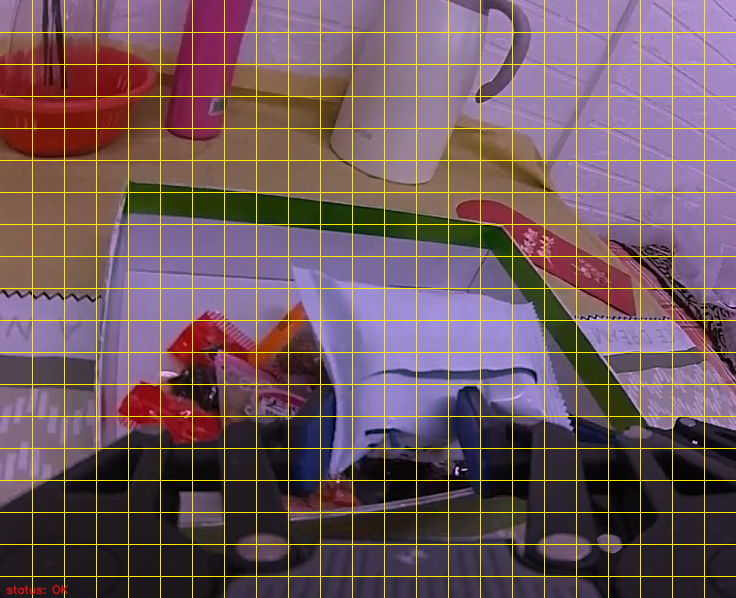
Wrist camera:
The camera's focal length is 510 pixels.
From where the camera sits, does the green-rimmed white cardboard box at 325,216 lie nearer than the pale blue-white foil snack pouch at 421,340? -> Nope.
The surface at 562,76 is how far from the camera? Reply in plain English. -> About 26.3 in.
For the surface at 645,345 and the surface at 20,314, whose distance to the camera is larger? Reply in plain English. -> the surface at 645,345
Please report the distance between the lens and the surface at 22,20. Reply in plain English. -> Approximately 12.6 in.
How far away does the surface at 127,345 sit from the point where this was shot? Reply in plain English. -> 10.9 in, roughly.
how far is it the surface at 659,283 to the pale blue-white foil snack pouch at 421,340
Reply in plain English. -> Best guess: 31.5 in.
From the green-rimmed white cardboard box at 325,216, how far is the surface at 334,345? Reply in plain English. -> 7.6 in or so.
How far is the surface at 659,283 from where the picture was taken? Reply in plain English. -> 31.4 in or so.
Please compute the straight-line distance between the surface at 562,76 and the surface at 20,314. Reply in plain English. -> I'd say 28.6 in.
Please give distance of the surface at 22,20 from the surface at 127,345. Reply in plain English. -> That's roughly 12.3 in.
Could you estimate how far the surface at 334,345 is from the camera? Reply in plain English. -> Estimated at 6.3 in.
